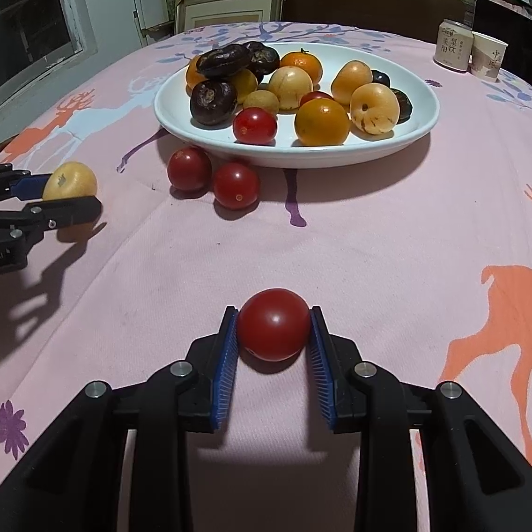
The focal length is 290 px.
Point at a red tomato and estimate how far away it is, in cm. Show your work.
Pixel: (273, 323)
Edge pixels: (273, 288), (273, 361)
Apparent size = 361 - 288 = 73 px
Actual size ≈ 2.9 cm
Distance from the camera = focal length × actual size / apparent size = 290 × 2.9 / 73 = 11.5 cm
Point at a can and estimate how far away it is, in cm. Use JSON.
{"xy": [455, 36], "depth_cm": 31.4}
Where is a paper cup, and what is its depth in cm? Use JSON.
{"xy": [487, 55], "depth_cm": 31.3}
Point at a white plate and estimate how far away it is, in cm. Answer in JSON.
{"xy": [172, 101], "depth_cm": 23.3}
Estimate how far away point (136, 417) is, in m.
0.060
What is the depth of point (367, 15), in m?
0.937
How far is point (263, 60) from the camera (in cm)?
23.1
